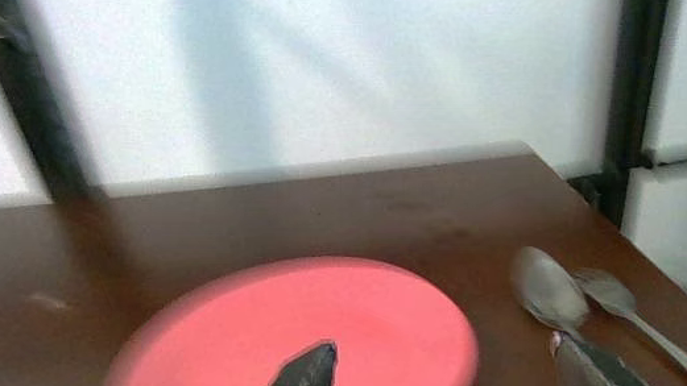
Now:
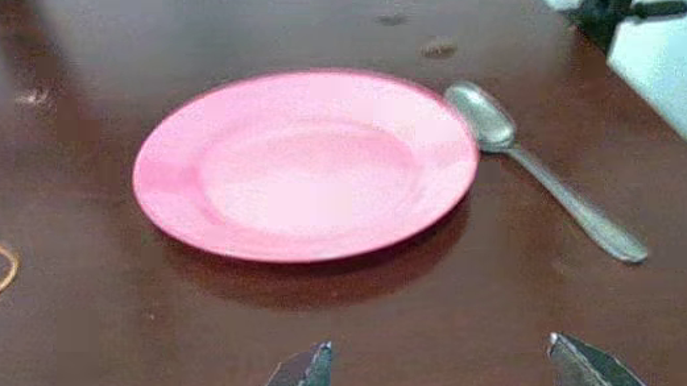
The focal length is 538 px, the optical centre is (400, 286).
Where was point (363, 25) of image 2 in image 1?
[374, 211]
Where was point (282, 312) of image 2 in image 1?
out of view
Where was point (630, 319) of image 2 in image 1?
out of view
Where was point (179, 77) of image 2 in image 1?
[193, 273]
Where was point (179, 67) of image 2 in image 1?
[195, 264]
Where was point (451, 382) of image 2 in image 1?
out of view
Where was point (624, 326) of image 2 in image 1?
out of view
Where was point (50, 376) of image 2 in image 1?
out of view
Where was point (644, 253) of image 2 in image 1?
out of view
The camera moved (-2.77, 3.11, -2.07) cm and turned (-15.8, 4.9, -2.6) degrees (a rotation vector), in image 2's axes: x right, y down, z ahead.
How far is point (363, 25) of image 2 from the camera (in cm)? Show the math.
Match in image 1: (374, 211)
Lens distortion: small
Without the rotation = (374, 211) rotated by (15.8, -4.9, 2.6) degrees = (331, 46)
Disparity in x = 331 − 363 = -32 px
Pixels from centre = 331 − 400 = -69 px
Depth = (focal length × move right − pixels from centre × move ahead) ÷ disparity = (538 × (-2.77) − (-69) × (-2.07)) ÷ (-32) = (-1490.26 − 142.83) ÷ (-32) = -1633.09 ÷ (-32) = 51.0 cm
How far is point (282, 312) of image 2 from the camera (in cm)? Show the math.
Match in image 1: out of view, so can't triangulate
Depth ≈ 25.3 cm
